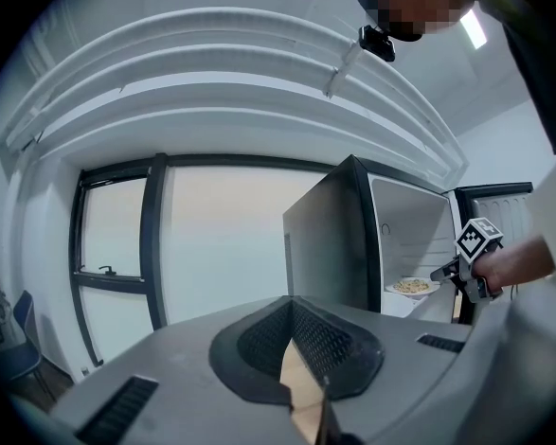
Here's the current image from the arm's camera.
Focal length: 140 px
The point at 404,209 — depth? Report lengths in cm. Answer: 34.1 cm.
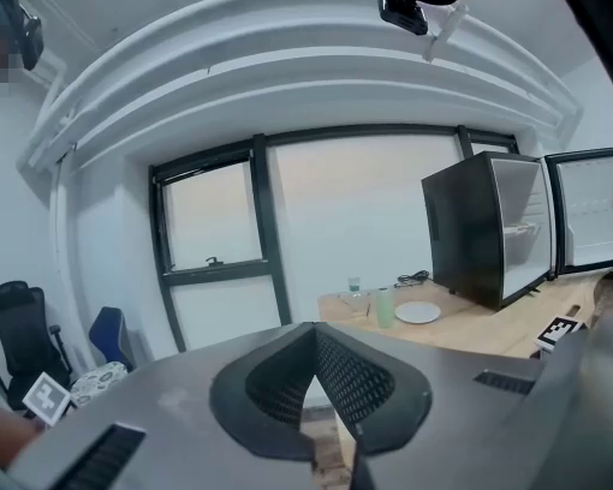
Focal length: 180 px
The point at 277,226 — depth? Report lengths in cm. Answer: 116.2 cm.
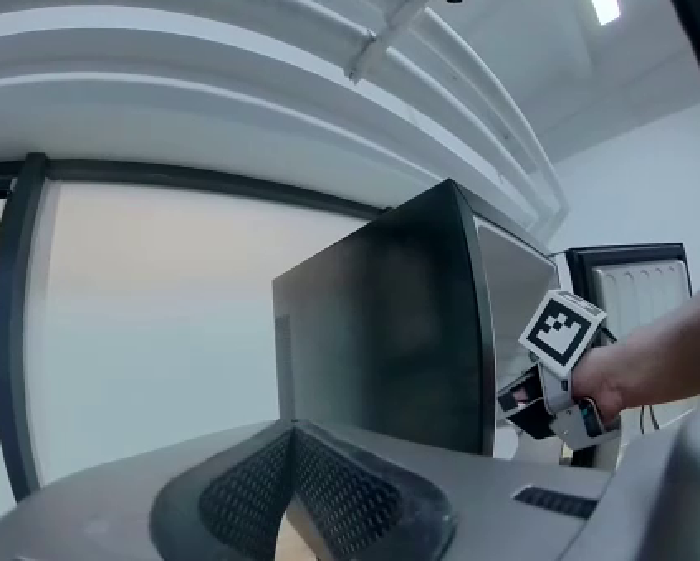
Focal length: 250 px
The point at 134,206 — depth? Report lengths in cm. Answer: 67.2 cm.
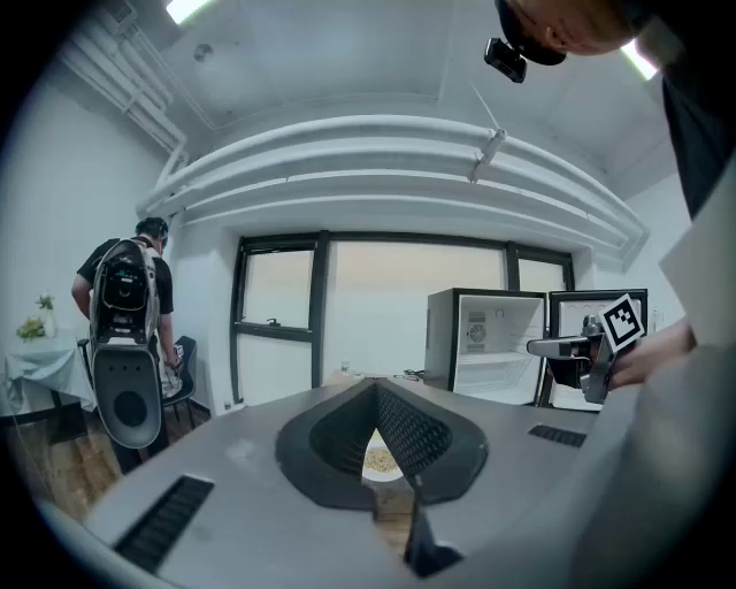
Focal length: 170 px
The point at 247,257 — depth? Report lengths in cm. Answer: 148.4 cm.
